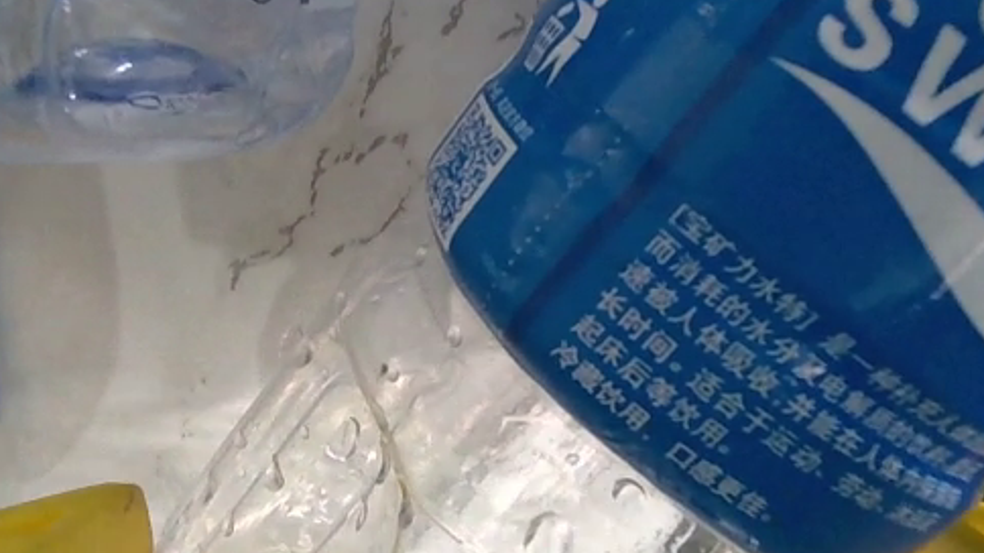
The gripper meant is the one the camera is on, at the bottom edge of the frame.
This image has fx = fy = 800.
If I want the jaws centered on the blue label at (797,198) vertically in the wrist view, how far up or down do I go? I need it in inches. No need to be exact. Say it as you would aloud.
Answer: Up: two inches
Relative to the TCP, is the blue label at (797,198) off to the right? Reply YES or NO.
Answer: YES
